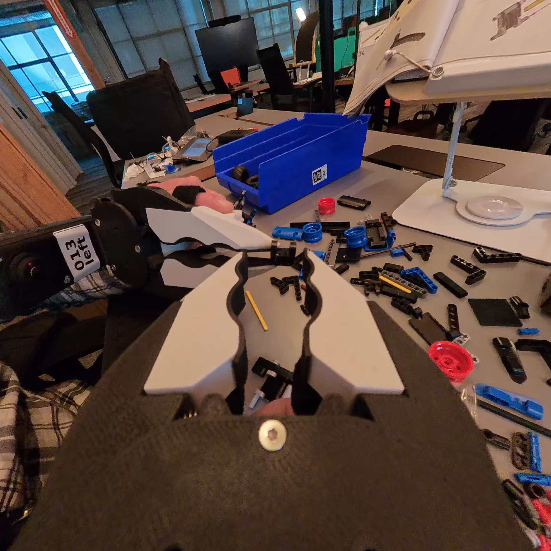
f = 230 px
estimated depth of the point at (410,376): 7 cm.
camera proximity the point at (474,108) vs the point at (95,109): The point at (95,109).
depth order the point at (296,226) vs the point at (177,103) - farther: The point at (177,103).
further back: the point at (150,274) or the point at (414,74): The point at (414,74).
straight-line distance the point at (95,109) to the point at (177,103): 32 cm.
